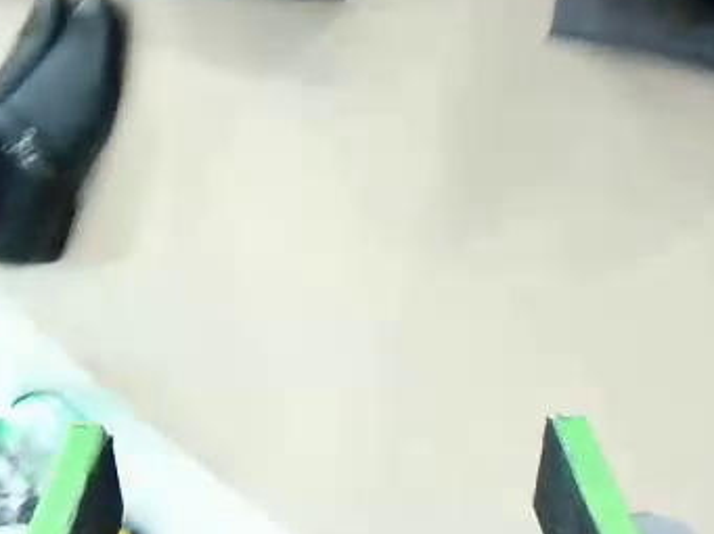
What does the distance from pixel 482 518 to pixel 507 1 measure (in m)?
0.32

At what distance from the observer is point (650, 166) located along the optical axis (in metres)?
0.40

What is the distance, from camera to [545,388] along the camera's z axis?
42.9 centimetres

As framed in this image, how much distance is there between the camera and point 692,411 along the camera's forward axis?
0.38 metres

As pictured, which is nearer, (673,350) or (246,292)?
(673,350)

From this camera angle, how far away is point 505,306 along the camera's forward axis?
17.52 inches

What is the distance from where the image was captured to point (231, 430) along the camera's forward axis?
563 millimetres

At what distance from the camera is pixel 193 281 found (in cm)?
59.2

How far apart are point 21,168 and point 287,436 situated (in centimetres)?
33.0

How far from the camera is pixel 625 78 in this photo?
1.333 feet

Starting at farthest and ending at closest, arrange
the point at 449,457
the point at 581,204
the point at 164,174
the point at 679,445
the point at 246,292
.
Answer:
1. the point at 164,174
2. the point at 246,292
3. the point at 449,457
4. the point at 581,204
5. the point at 679,445

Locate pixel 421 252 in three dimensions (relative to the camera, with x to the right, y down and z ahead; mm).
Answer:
(41, -9, 478)

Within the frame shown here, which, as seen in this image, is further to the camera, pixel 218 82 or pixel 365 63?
pixel 218 82

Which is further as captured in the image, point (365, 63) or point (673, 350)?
point (365, 63)

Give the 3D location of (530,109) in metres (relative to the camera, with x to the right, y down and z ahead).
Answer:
(0.104, -0.093, 0.439)

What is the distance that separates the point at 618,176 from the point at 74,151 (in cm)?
46.6

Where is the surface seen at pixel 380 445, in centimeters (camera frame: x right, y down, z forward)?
(1.6, 11.7, 49.0)

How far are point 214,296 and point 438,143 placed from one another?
21.7cm

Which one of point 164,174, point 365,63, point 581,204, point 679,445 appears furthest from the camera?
point 164,174

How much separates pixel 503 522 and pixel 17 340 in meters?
0.76

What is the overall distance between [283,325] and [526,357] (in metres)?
0.18

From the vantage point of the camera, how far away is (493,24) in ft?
1.49

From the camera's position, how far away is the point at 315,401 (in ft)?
1.71
